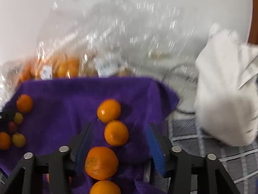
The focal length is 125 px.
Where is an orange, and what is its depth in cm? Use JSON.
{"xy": [116, 133], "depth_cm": 14.6}
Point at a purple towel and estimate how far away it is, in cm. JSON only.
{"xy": [69, 101], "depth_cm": 22.7}
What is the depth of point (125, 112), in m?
0.19
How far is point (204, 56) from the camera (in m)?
0.18
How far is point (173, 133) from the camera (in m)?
0.16
